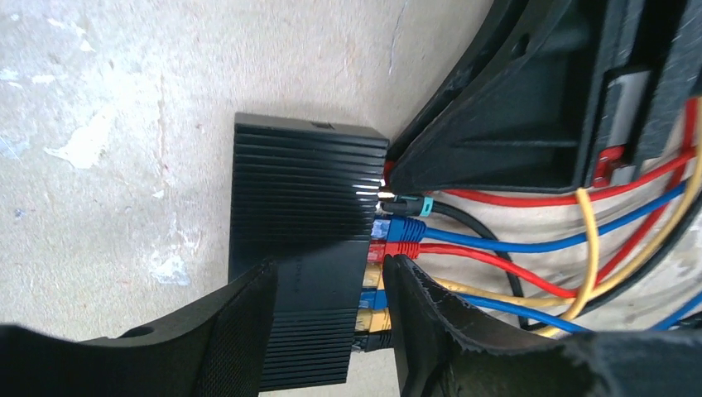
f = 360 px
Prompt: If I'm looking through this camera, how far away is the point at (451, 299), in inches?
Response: ~3.9 inches

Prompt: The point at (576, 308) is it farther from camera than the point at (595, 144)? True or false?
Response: true

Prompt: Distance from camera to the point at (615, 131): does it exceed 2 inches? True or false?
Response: true

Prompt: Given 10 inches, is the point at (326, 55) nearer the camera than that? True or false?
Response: true

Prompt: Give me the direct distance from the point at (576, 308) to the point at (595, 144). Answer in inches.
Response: ~5.4 inches

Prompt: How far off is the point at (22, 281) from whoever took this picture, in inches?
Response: ~6.3 inches

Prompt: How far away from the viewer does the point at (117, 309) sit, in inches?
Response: ~7.0 inches

